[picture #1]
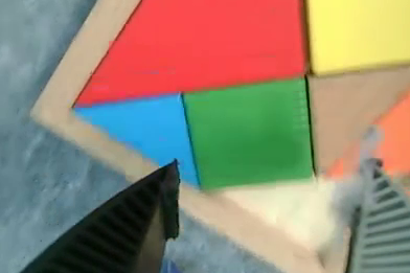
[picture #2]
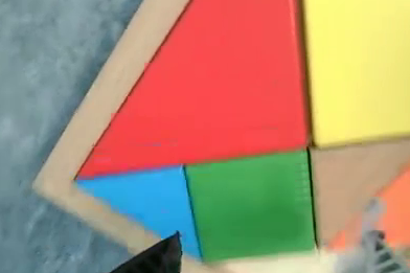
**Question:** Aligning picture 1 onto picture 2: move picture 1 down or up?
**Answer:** Down

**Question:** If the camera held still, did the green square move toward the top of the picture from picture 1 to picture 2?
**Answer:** No

